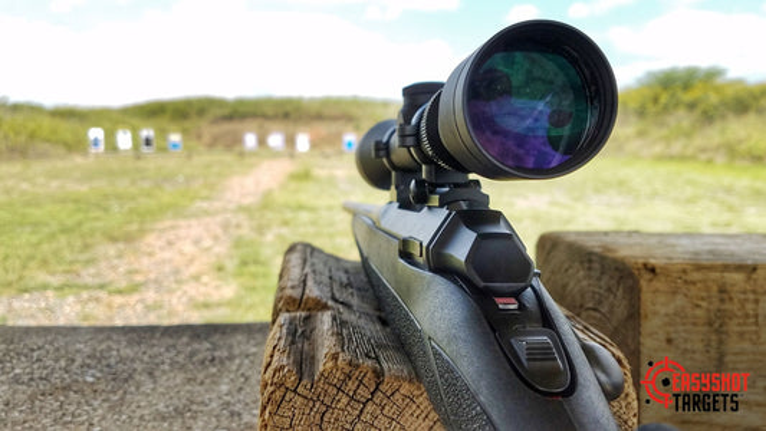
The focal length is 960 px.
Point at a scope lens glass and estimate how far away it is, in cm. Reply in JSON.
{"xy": [528, 108], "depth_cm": 26.4}
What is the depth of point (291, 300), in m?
0.36
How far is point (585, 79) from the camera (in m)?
0.26
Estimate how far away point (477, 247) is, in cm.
26.2
